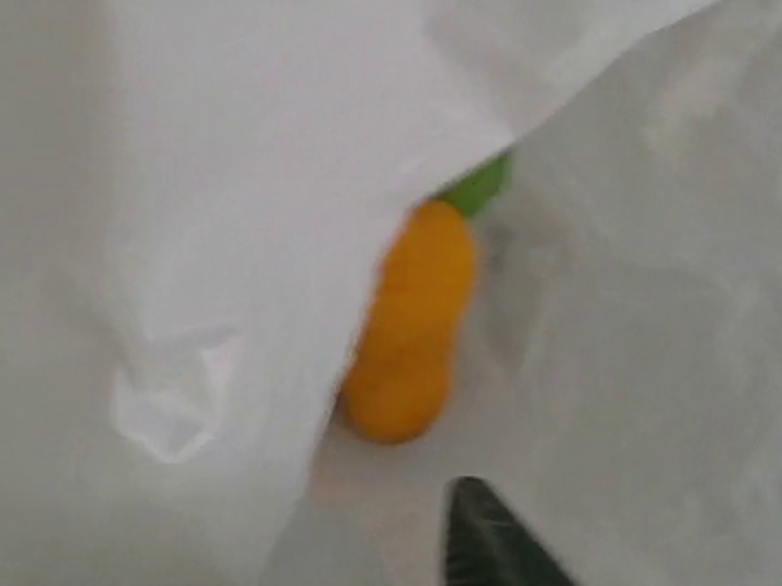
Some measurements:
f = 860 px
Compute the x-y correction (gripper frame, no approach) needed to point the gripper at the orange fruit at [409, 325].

3.0 cm right; 8.5 cm down

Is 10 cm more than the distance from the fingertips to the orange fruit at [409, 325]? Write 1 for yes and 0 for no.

0

